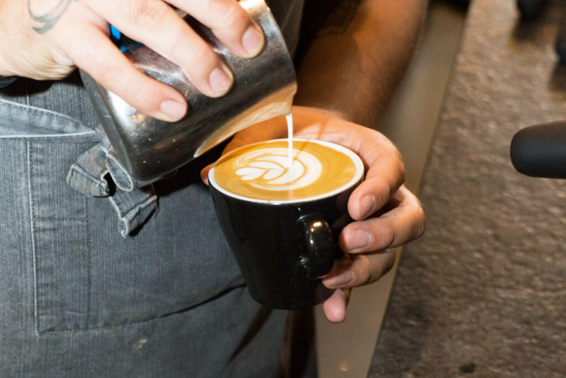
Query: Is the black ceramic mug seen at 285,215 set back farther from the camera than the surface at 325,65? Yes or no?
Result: No.
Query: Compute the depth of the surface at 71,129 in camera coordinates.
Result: Approximately 54.3 cm.
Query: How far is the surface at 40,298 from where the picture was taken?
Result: Approximately 57.0 cm.
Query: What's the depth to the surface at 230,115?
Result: Approximately 44.7 cm.
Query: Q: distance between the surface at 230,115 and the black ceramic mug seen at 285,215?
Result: Approximately 8.1 cm.
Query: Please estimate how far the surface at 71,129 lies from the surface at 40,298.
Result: Approximately 11.6 cm.
